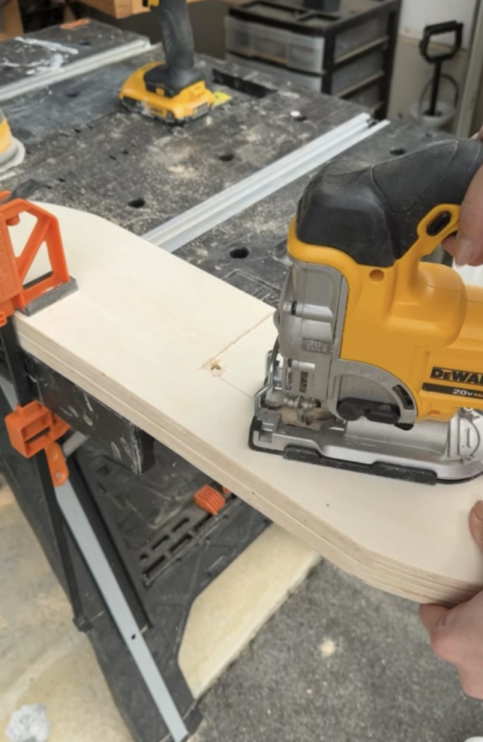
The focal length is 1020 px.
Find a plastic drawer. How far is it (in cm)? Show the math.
Pixel: (274, 44)
Endpoints: (224, 30), (323, 59)
Size in the image = √((323 - 224)² + (59 - 30)²) = 103 px
Actual size ≈ 29.0 cm
Distance = focal length · actual size / size in the image = 1020 · 29.0 / 103 = 287.2 cm
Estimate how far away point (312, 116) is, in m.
2.323
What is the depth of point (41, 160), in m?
2.186
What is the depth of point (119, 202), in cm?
208.0
